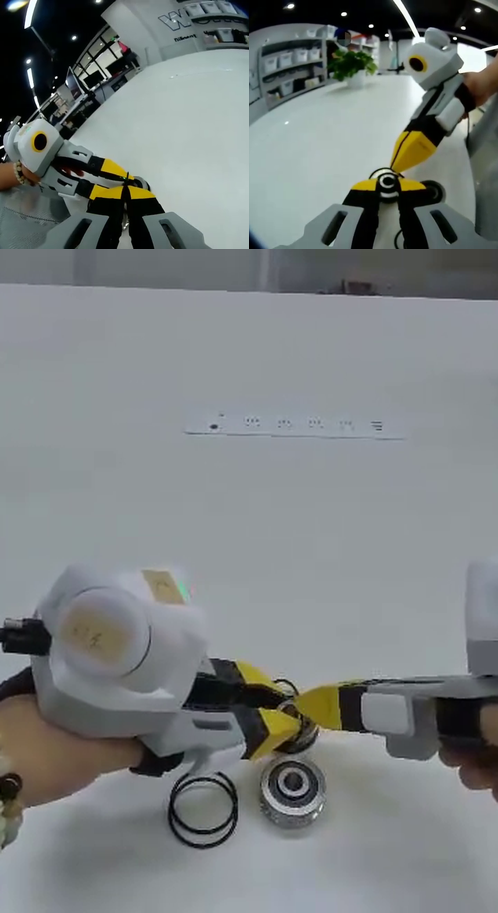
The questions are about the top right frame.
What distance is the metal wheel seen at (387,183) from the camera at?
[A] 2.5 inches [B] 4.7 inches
[B] 4.7 inches
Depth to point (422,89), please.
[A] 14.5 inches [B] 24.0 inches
[B] 24.0 inches
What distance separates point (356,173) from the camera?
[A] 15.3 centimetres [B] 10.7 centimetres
[A] 15.3 centimetres
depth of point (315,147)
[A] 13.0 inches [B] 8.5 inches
[B] 8.5 inches
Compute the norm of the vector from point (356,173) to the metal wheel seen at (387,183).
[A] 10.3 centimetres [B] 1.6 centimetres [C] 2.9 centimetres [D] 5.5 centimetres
[D] 5.5 centimetres
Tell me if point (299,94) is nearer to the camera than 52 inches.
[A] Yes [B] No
[B] No
